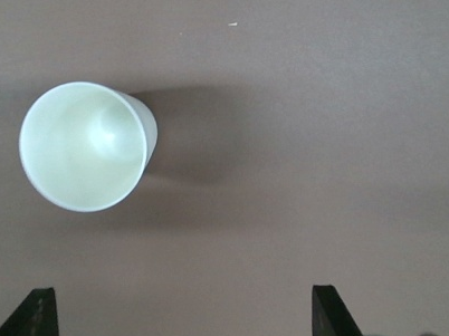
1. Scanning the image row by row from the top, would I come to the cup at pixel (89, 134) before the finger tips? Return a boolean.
True.
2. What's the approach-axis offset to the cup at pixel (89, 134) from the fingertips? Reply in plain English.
The approach-axis offset between the TCP and the cup at pixel (89, 134) is 6.8 inches.
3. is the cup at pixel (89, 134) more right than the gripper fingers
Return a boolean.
false
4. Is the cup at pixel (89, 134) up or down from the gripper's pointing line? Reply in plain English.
To aim directly at the cup at pixel (89, 134), the end effector must shift, in its own frame, up.
